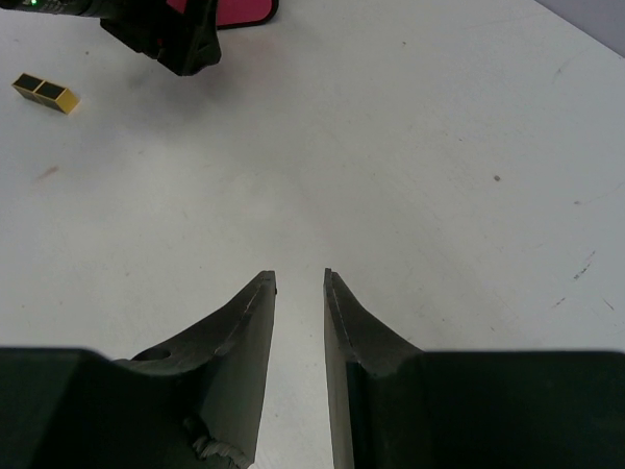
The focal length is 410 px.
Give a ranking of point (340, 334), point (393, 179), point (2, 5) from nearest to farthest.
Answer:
point (340, 334)
point (2, 5)
point (393, 179)

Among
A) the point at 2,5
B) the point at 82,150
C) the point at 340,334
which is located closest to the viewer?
the point at 340,334

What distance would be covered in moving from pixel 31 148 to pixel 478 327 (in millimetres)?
515

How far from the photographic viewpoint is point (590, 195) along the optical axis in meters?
0.38

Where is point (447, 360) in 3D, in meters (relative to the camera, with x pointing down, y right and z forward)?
(0.010, 0.011, 0.034)

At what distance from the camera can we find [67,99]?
0.48 meters

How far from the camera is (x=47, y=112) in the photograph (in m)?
0.50

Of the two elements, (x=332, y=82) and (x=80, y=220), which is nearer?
(x=80, y=220)

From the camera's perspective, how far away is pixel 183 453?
6.1 centimetres

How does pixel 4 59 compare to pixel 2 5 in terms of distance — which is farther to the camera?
pixel 4 59

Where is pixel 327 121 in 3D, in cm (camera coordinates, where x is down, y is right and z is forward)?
(-12.3, 1.6, 44.4)

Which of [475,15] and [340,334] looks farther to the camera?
[475,15]

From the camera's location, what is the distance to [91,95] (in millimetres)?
501

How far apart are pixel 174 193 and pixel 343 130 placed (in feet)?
0.62

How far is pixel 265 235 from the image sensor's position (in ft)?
1.29

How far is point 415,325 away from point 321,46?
1.149 feet

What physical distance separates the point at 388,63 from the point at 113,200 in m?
0.34

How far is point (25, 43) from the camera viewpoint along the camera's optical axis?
558mm

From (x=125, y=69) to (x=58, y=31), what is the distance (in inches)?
5.62

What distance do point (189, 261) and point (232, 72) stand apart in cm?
24.4

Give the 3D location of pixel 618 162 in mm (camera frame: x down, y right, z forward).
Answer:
(-70, 295, 387)

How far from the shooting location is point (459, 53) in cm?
46.6

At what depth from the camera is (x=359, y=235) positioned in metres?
0.38
